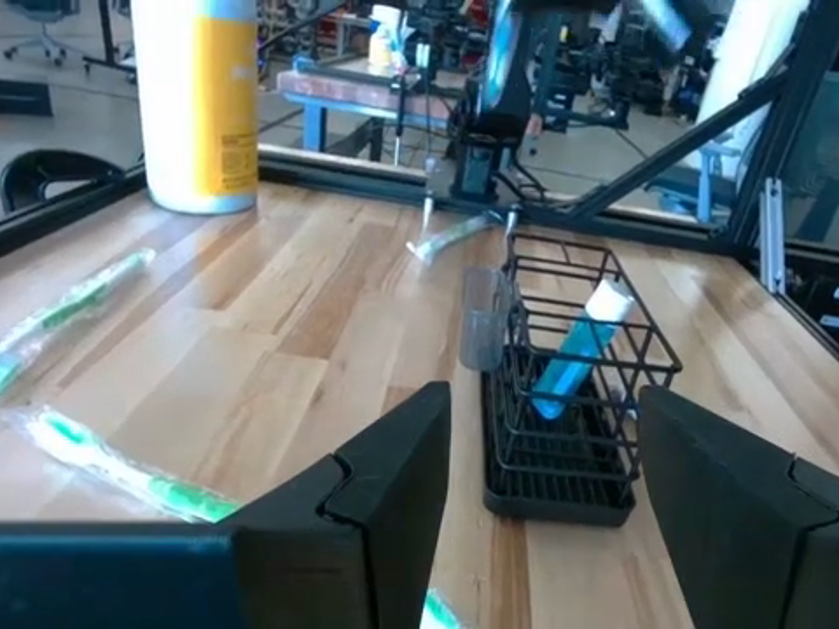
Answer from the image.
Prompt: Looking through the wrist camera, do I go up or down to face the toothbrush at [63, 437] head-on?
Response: Down.

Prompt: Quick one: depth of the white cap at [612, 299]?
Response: 0.342m.

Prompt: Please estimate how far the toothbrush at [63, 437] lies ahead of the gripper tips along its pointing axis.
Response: 0.173m.

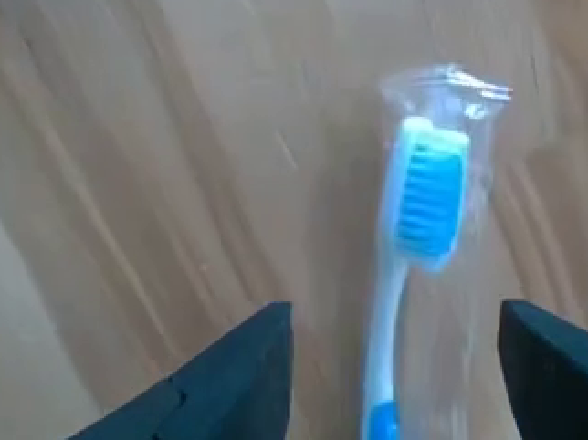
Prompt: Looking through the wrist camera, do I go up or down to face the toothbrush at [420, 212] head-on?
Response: Up.

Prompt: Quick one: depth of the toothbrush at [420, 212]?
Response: 0.129m.

